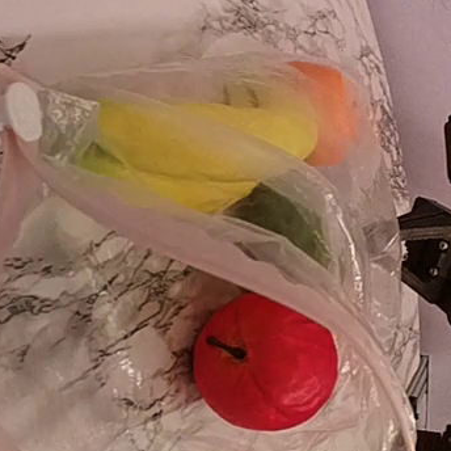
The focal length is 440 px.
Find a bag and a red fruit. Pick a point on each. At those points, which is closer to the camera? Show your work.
Bag: at (167, 189), depth ≈ 17.0 cm
Red fruit: at (266, 362), depth ≈ 20.2 cm
Comparison: 17.0 < 20.2
Closer: bag
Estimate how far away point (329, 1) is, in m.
0.42
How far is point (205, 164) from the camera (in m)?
0.17
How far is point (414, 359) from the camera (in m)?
0.63
